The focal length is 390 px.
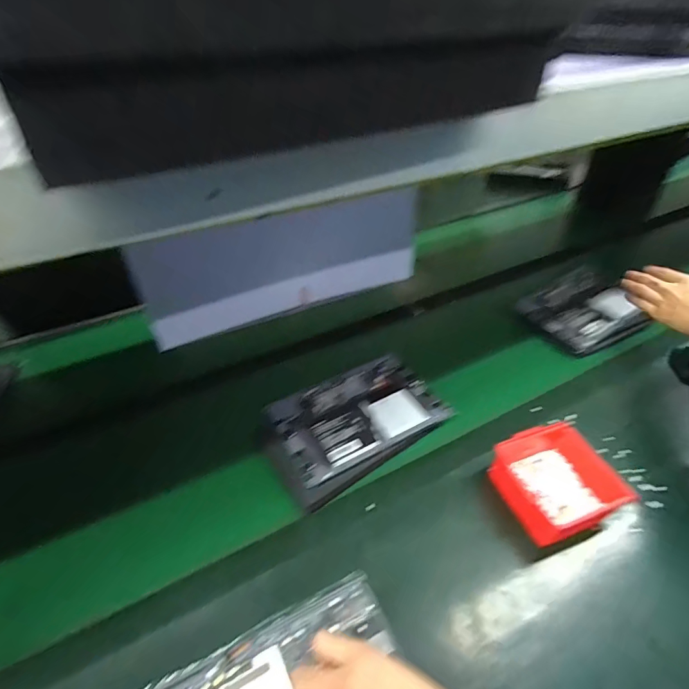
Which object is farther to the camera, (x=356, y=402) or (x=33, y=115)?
(x=356, y=402)

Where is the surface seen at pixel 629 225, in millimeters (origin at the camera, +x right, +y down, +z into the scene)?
(985, -410, 1360)

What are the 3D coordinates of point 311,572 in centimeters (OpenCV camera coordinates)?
(-4.0, 27.9, 48.0)

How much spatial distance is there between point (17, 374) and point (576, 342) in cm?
112.3

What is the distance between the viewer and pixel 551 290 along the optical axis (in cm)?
86.5

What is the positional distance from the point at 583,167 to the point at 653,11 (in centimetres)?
114.8

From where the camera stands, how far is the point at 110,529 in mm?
551

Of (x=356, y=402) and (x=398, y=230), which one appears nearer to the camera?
(x=356, y=402)

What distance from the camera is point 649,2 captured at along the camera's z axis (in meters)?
0.426

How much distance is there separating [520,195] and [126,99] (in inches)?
66.10

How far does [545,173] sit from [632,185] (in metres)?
0.301

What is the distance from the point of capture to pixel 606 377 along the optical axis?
69.9cm

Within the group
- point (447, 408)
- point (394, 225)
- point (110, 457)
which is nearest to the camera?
point (447, 408)

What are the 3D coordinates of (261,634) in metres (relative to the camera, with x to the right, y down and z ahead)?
(-0.072, 0.252, 0.343)

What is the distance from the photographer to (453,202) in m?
1.524

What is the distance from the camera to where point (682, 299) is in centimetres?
64.2

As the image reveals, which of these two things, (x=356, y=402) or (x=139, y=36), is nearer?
(x=139, y=36)

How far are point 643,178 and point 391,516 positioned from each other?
1.433 meters

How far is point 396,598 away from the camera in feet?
1.503

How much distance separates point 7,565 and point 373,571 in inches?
19.11

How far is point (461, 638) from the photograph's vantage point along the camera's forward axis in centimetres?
44.1

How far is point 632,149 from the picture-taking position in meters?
1.262

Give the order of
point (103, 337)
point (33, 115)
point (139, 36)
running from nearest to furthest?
point (33, 115)
point (139, 36)
point (103, 337)
